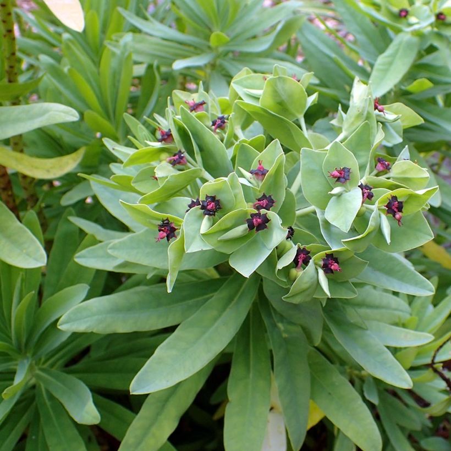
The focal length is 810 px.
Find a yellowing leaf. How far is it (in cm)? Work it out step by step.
Location: (314, 414)
Edge pixels: (312, 427), (315, 403)
Apparent span = sqrt((315 - 312)**2 + (427 - 403)**2) = 24 px
True span ~ 1.1 cm
Distance = focal length * true span / apparent span = 810 * 1.1 / 24 = 37.1 cm
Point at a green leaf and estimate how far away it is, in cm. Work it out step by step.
Location: (138, 308)
Edge pixels: (58, 324), (219, 288)
Apparent span = sqrt((219 - 58)**2 + (324 - 288)**2) = 165 px
True span ~ 7.1 cm
Distance = focal length * true span / apparent span = 810 * 7.1 / 165 = 34.9 cm
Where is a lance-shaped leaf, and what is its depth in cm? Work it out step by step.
Location: (198, 337)
Edge pixels: (136, 393), (259, 279)
Apparent span = sqrt((259 - 136)**2 + (393 - 279)**2) = 168 px
True span ~ 6.9 cm
Distance = focal length * true span / apparent span = 810 * 6.9 / 168 = 33.3 cm
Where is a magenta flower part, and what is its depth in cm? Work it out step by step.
Location: (395, 208)
Edge pixels: (391, 196), (400, 225)
Apparent span = sqrt((400 - 391)**2 + (225 - 196)**2) = 30 px
True span ~ 1.1 cm
Distance = focal length * true span / apparent span = 810 * 1.1 / 30 = 29.7 cm
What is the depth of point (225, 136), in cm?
33.8
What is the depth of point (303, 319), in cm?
33.9
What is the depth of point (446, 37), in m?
0.446
